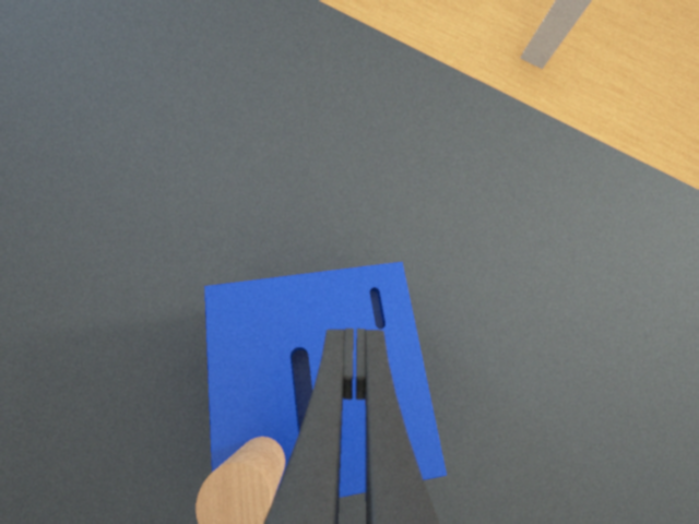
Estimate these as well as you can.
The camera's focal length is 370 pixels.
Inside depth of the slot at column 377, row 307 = 0.9 cm
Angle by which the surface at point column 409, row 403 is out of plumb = 90 deg
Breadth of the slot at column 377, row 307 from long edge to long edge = 0.6 cm
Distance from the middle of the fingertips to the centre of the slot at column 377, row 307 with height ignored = 3.8 cm
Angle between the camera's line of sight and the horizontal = 71 deg
